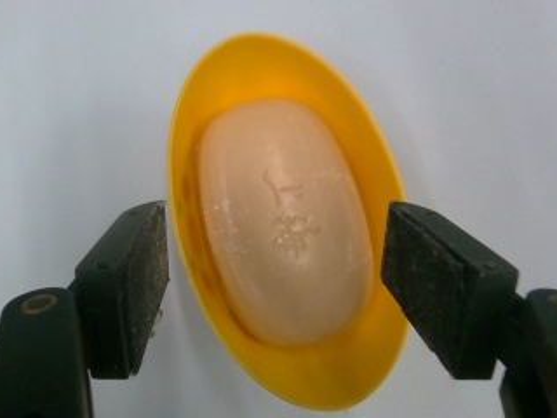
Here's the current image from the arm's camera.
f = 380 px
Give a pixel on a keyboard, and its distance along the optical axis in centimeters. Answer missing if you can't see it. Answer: missing
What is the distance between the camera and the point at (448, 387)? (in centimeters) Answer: 17 cm
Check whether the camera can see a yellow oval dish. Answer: Yes
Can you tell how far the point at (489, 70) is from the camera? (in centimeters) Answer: 20 cm
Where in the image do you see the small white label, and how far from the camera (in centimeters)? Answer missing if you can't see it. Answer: missing
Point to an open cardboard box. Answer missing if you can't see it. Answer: missing
